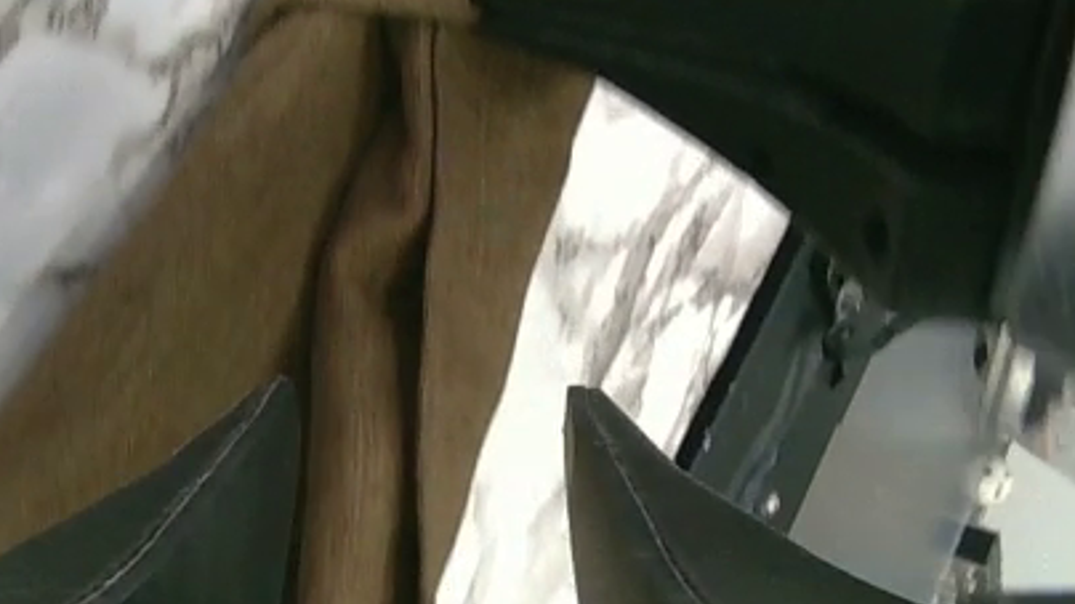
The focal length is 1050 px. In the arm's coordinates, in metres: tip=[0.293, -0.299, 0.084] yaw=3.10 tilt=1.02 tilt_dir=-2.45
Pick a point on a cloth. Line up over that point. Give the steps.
Cloth: pixel (344, 230)
Going straight down, the gripper lands at: (195, 331)
Gap right in the image ≈ 0.033 m
Gap up in the image ≈ 0.013 m
Image right, in the arm's axes = (cos(yaw), sin(yaw)) = (cos(3.10), sin(3.10)) = (-0.999, 0.042)
Image up, in the arm's axes = (-sin(yaw), cos(yaw)) = (-0.042, -0.999)
Move = gap right · image right + gap up · image up = 0.033 · (-0.999, 0.042) + 0.013 · (-0.042, -0.999) = (-0.034, -0.012) m
Target = tip + move = (0.293, -0.299) + (-0.034, -0.012) = (0.259, -0.311) m
Length of the move = √((-0.034)² + (-0.012)²) = 0.036 m
Lined up to begin with (within 0.02 m)? 0.036 ≥ 0.02, so no
